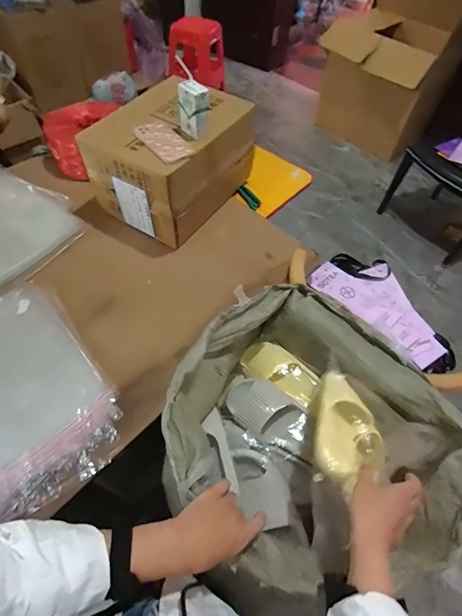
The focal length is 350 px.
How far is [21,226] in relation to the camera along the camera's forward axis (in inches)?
36.18

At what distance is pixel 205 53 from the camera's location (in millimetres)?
2255

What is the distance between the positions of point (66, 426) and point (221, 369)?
0.319 meters

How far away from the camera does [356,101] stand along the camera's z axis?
6.739ft

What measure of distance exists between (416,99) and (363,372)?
6.116 ft

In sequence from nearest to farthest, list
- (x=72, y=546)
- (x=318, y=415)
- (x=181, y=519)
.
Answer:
(x=72, y=546) → (x=181, y=519) → (x=318, y=415)

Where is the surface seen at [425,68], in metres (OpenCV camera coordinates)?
(0.991, -1.223, 1.791)

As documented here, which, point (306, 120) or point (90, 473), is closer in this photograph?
point (90, 473)

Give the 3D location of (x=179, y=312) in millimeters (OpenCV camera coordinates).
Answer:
(-128, 11, 878)

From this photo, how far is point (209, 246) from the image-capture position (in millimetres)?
960

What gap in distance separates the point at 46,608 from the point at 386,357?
636mm

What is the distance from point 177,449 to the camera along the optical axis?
1.611 ft

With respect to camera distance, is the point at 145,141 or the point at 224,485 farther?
the point at 145,141

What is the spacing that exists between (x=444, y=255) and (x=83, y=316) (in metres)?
1.710

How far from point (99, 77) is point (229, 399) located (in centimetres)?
239.7

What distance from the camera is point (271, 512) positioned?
62.5 centimetres

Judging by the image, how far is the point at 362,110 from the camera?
205.6 cm

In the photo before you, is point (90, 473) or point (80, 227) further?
point (80, 227)

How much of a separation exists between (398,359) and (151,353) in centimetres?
53.1

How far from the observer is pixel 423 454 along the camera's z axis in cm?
45.7

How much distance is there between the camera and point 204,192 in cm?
94.3

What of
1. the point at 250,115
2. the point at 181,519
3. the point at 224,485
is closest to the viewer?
the point at 181,519

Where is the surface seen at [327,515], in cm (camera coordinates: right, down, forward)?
(17.9, 38.3, 64.8)
